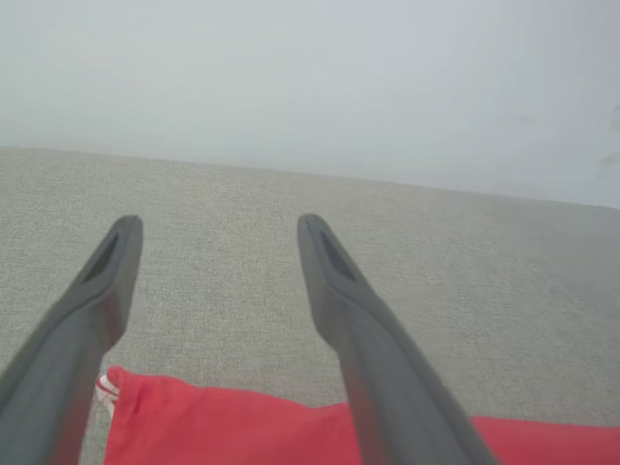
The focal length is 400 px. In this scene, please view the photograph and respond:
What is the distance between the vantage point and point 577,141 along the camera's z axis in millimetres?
762

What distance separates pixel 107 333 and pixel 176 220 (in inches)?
11.67

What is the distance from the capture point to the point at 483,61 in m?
0.633

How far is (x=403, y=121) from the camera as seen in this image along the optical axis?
0.665 metres

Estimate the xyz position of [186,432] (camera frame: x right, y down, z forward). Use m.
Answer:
(-0.063, 0.103, 0.202)

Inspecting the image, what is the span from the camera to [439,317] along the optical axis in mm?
339

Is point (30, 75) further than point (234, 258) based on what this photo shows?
Yes

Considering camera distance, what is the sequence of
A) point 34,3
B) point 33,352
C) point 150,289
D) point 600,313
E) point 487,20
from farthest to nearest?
point 487,20 > point 34,3 > point 600,313 > point 150,289 > point 33,352

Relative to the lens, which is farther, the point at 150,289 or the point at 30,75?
the point at 30,75

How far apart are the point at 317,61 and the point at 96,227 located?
0.408 meters

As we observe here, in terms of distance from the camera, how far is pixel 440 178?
74.8 cm

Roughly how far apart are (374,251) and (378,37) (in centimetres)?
35.5

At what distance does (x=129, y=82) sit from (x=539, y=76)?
0.640 m

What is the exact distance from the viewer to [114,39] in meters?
0.494

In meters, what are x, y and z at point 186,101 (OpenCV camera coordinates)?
(-0.187, -0.199, 0.567)

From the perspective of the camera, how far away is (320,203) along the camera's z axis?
442mm

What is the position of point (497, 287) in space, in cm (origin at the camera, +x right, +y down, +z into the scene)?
(16.4, 4.8, 39.1)

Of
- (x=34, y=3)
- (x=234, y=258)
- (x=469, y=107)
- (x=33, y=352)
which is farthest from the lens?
(x=469, y=107)

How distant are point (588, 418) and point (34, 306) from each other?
1.253ft

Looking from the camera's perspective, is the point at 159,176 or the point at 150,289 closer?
the point at 150,289

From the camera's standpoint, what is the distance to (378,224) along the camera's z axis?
43.1cm

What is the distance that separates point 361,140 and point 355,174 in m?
0.063

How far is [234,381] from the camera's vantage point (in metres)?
0.248
